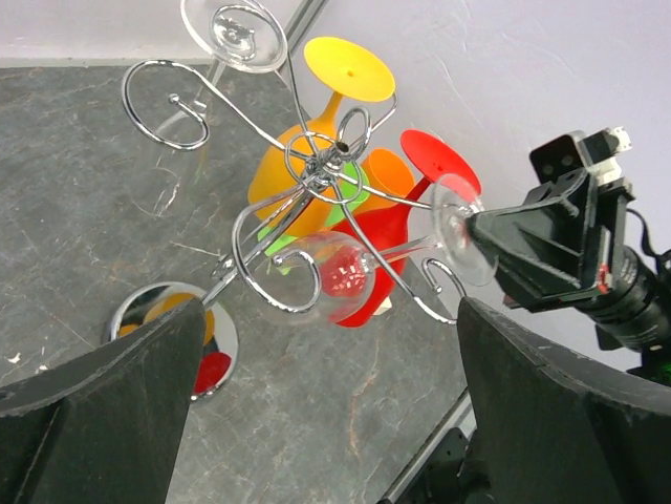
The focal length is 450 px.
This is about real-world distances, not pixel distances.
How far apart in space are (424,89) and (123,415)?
2.526ft

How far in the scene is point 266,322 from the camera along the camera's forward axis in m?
0.59

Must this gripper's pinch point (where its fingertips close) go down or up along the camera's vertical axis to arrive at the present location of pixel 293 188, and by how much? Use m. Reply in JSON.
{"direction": "up", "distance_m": 0.058}

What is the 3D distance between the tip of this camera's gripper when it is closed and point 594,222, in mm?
249

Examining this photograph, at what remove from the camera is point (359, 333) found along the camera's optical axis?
67.3 centimetres

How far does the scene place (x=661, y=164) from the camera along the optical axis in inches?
23.54

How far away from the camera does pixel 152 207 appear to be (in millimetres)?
580

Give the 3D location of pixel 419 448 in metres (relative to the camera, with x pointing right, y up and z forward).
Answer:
(0.118, -0.276, 0.630)

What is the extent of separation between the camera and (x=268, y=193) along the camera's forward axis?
424 millimetres

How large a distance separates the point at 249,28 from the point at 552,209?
0.771ft

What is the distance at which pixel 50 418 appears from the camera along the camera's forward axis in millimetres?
68

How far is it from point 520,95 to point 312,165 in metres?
0.52

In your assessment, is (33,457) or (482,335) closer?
(33,457)

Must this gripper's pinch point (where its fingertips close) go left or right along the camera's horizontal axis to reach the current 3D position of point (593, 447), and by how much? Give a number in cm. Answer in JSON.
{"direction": "right", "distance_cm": 4.2}

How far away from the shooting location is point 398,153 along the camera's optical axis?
829 mm

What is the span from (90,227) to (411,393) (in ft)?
1.59

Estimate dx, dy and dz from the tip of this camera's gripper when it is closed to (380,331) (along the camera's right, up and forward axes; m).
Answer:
(0.069, -0.103, 0.550)

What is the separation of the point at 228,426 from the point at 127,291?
0.615 feet

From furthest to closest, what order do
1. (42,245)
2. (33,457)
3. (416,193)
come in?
1. (42,245)
2. (416,193)
3. (33,457)

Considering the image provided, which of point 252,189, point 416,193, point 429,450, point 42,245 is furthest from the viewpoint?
point 429,450

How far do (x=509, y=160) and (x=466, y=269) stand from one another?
53.1cm

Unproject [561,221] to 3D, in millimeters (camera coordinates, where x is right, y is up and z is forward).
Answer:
(156, 21, 311)

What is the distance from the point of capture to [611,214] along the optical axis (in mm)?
311

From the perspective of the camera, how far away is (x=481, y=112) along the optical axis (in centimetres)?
72.2

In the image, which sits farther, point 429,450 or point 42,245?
point 429,450

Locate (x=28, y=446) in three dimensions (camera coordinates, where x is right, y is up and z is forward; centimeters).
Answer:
(-4.3, -2.7, 6.3)

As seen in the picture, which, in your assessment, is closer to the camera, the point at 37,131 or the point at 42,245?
the point at 42,245
